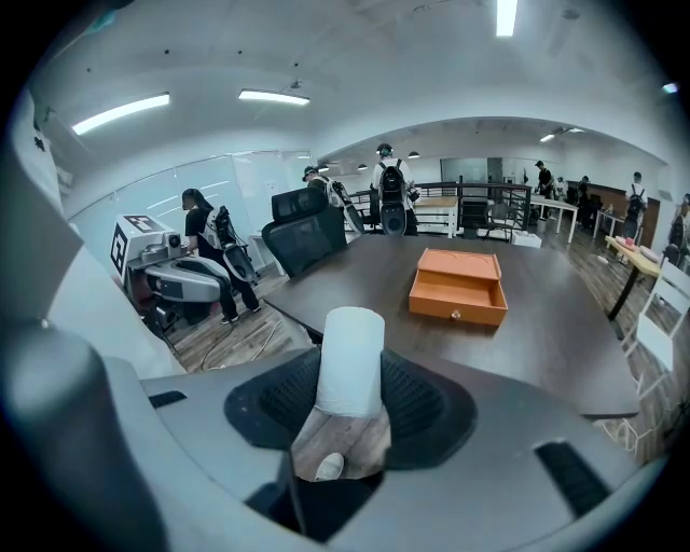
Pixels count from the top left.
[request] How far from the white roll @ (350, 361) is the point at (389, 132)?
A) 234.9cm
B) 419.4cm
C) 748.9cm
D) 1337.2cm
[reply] B
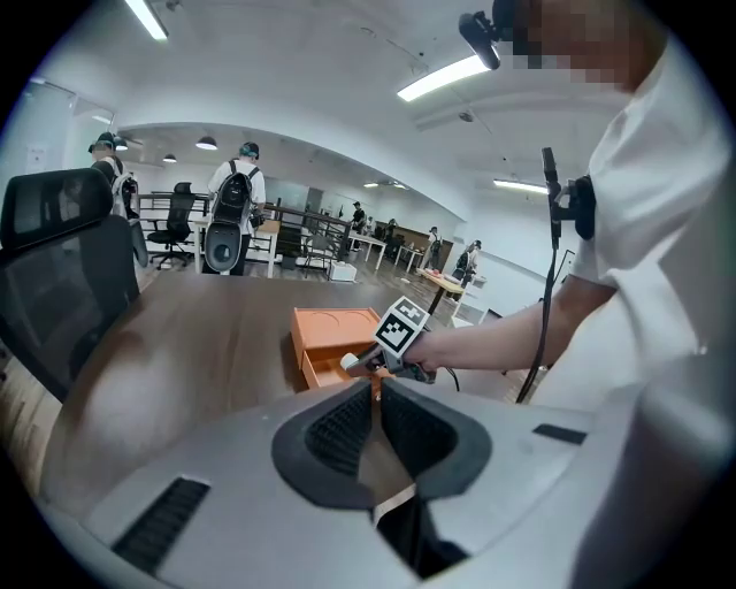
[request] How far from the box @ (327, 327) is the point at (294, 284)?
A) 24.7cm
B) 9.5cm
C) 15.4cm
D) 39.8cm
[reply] D
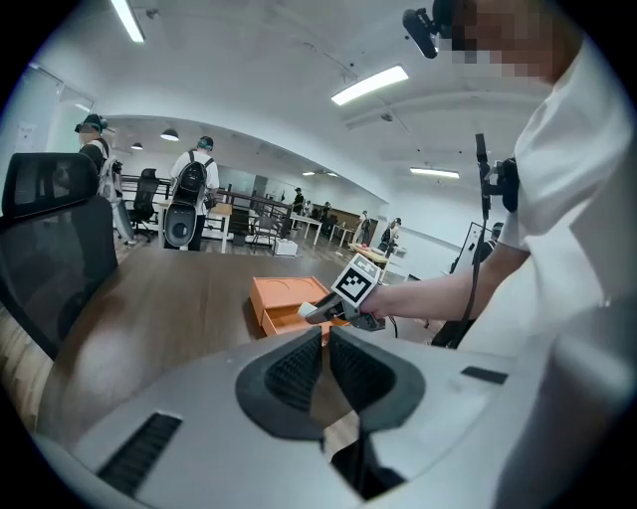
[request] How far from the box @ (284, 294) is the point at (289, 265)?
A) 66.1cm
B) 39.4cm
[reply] B
